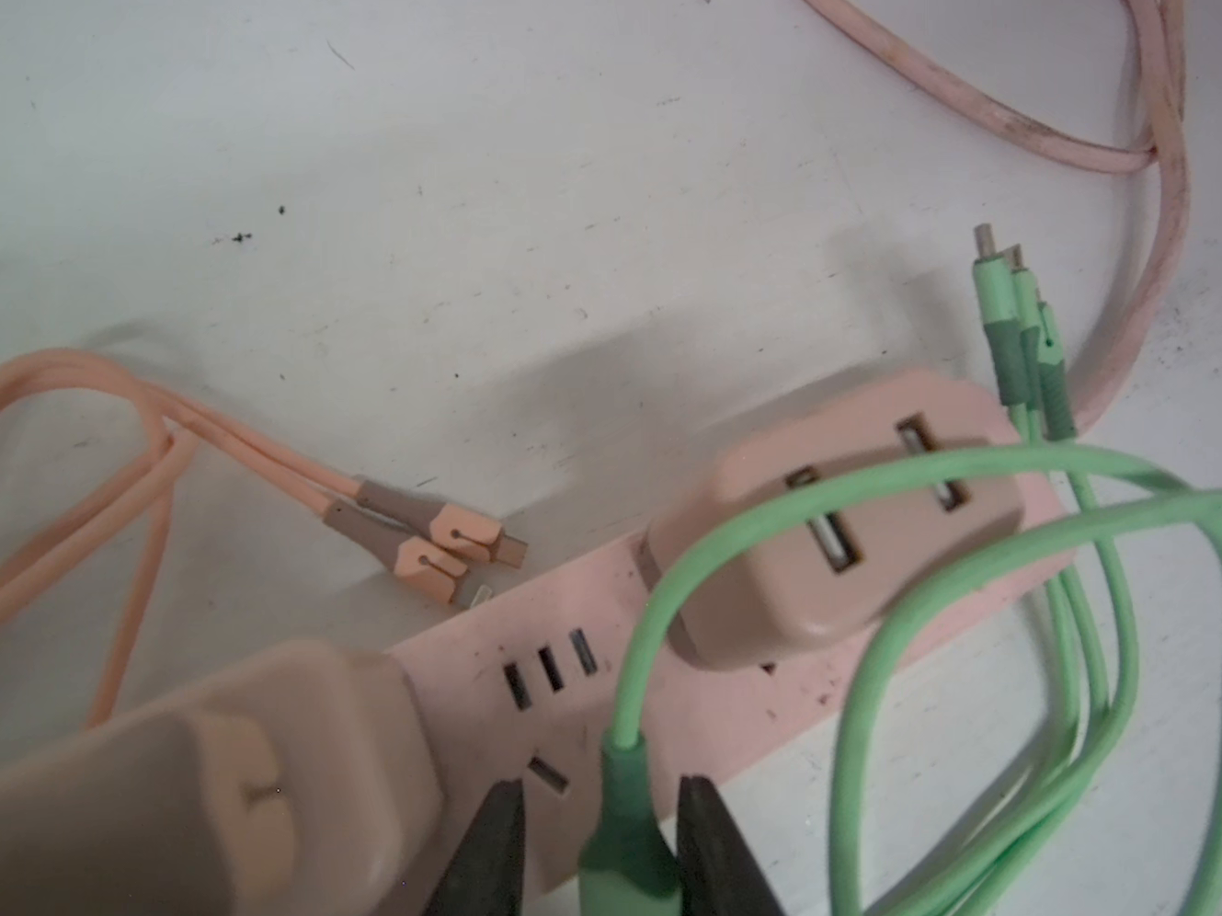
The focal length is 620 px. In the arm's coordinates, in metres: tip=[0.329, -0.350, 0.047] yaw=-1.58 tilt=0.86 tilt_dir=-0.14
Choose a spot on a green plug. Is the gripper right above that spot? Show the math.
Green plug: at (624, 881)
Where the gripper would land: (605, 811)
Error right in the image ≈ 0.002 m
Error up in the image ≈ -0.007 m
Image right, in the arm's axes = (cos(yaw), sin(yaw)) = (cos(-1.58), sin(-1.58)) = (-0.009, -1.000)
Image up, in the arm's axes = (-sin(yaw), cos(yaw)) = (1.000, -0.009)
Move = error right × image right + error up × image up = 0.002 × (-0.009, -1.000) + (-0.007) × (1.000, -0.009) = (-0.007, -0.002) m
Target = tip + move = (0.329, -0.350) + (-0.007, -0.002) = (0.322, -0.352) m
Length of the move = √((-0.007)² + (-0.002)²) = 0.007 m
Lined up (within 0.02 m)? 0.007 < 0.02, so yes
